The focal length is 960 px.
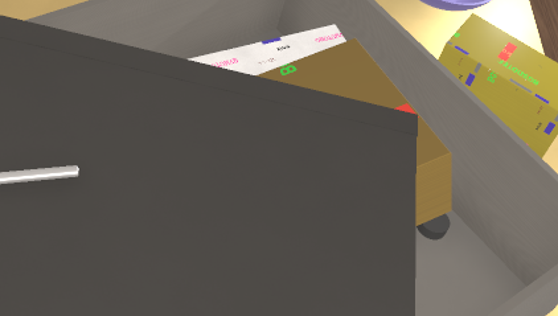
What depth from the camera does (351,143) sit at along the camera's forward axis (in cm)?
37.8

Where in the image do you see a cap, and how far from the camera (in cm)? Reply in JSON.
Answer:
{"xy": [435, 228], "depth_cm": 85.0}

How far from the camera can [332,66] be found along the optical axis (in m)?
0.755

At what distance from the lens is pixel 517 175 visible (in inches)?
31.55

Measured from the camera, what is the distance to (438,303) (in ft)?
2.662

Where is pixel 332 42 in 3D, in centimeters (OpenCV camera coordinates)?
(4.7, -10.1, 83.5)

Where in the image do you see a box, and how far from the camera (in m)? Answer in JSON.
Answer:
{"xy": [513, 81], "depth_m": 0.908}

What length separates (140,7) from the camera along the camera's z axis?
0.821m

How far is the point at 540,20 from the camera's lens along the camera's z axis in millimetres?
2480

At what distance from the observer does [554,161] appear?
959 millimetres

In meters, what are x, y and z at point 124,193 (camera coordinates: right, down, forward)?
(-0.054, 0.012, 0.339)

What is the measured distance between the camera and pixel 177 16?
0.864 meters
